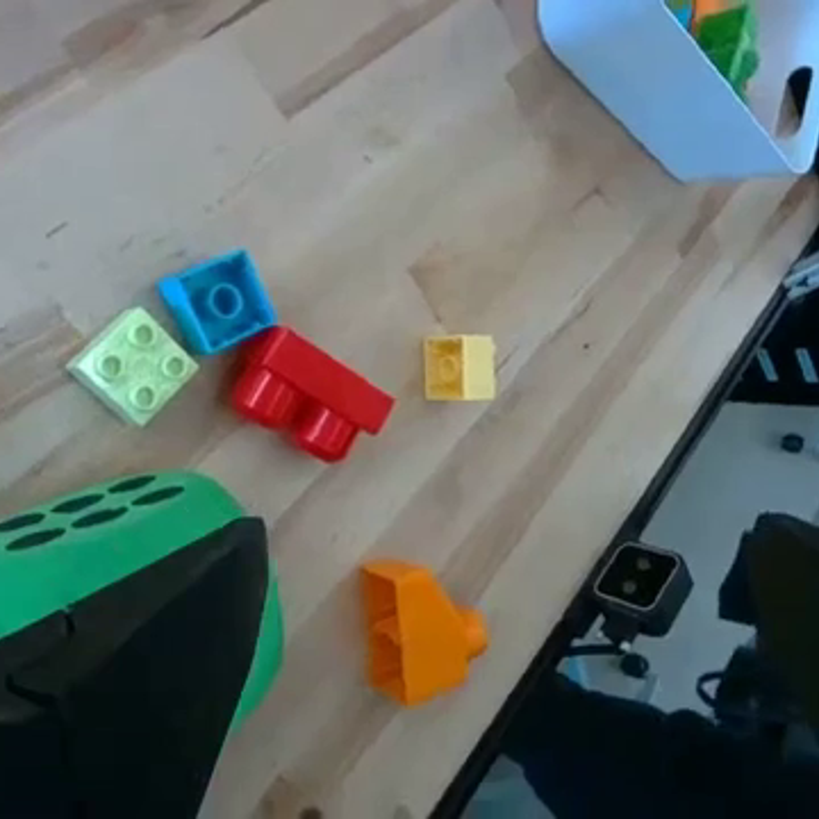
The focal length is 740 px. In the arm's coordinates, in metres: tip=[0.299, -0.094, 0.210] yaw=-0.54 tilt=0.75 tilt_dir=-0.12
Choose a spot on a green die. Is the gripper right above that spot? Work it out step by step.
Green die: at (78, 560)
Spot straight below the gripper: (99, 436)
Gap right in the picture ≈ -0.026 m
Gap up in the picture ≈ -0.029 m
Picture right, in the arm's axes = (cos(yaw), sin(yaw)) = (cos(-0.54), sin(-0.54)) = (0.858, -0.514)
Picture up, in the arm's axes = (-sin(yaw), cos(yaw)) = (0.514, 0.858)
Move = gap right · picture right + gap up · picture up = -0.026 · (0.858, -0.514) + (-0.029) · (0.514, 0.858) = (-0.037, -0.012) m
New position = tip + move = (0.299, -0.094) + (-0.037, -0.012) = (0.262, -0.106) m
Distance to move = √((-0.037)² + (-0.012)²) = 0.039 m
Lined up (within 0.02 m)? 0.039 ≥ 0.02, so no
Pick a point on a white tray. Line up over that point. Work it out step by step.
White tray: at (695, 85)
Spot straight below the gripper: (99, 436)
Gap right in the picture ≈ 0.297 m
Gap up in the picture ≈ 0.181 m
Picture right, in the arm's axes = (cos(yaw), sin(yaw)) = (cos(-0.54), sin(-0.54)) = (0.858, -0.514)
Picture up, in the arm's axes = (-sin(yaw), cos(yaw)) = (0.514, 0.858)
Move = gap right · picture right + gap up · picture up = 0.297 · (0.858, -0.514) + 0.181 · (0.514, 0.858) = (0.348, 0.003) m
New position = tip + move = (0.299, -0.094) + (0.348, 0.003) = (0.647, -0.091) m
Distance to move = √(0.348² + 0.003²) = 0.348 m
Already lined up (within 0.02 m)? 0.348 ≥ 0.02, so no
